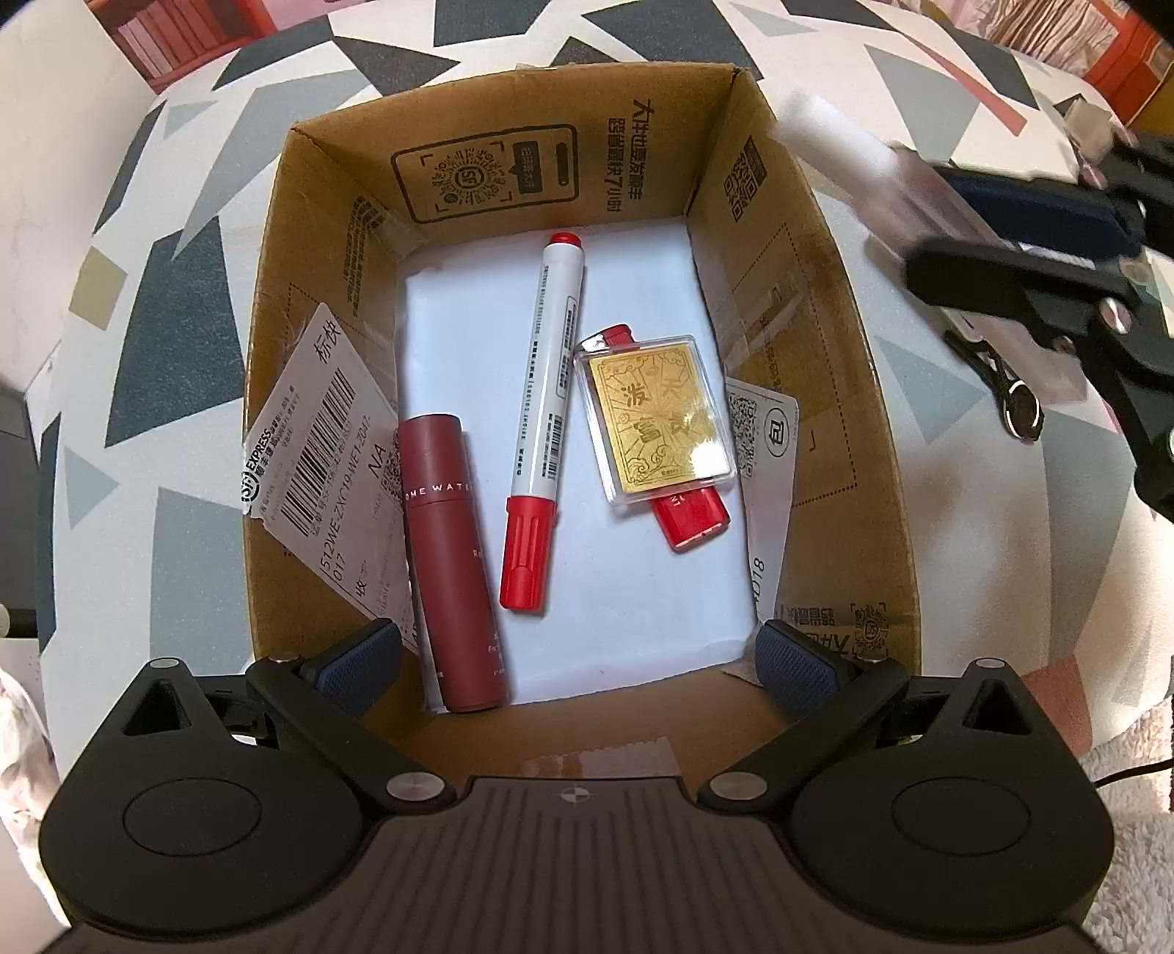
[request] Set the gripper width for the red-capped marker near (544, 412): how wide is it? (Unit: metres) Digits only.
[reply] 0.016
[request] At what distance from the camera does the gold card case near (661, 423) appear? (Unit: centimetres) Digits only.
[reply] 19.0
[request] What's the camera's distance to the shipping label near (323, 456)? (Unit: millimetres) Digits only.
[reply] 146
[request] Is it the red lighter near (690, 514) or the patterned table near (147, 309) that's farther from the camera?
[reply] patterned table
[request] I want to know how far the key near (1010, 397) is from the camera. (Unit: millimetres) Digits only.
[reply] 201
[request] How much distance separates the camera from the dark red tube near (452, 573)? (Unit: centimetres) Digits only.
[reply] 18.1
